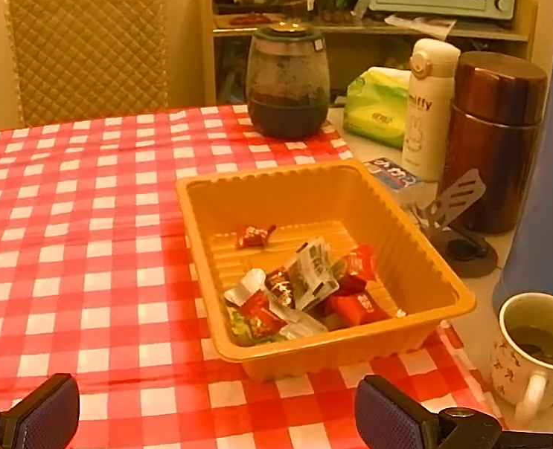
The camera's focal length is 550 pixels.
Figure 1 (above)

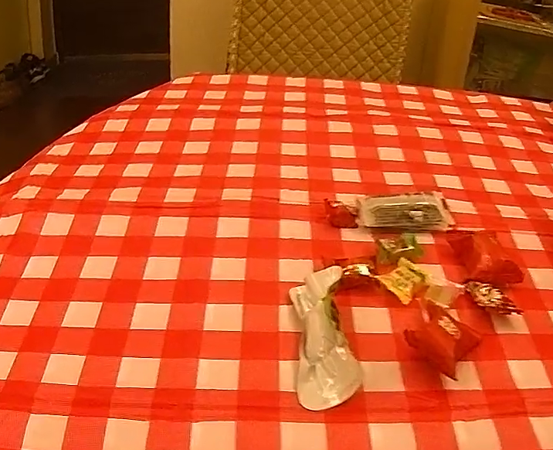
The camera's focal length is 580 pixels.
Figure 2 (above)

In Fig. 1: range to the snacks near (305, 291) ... 0.483 m
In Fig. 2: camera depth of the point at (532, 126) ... 0.735 m
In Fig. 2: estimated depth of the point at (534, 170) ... 0.624 m
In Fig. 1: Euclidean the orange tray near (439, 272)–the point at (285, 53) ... 0.426 m
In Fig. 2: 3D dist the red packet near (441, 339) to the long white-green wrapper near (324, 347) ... 0.078 m
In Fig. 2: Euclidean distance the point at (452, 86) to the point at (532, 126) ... 0.573 m
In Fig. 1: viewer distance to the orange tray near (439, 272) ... 0.461 m
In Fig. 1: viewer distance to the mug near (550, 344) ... 0.424 m
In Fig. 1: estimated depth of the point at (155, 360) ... 0.451 m
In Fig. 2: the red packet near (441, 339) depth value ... 0.360 m
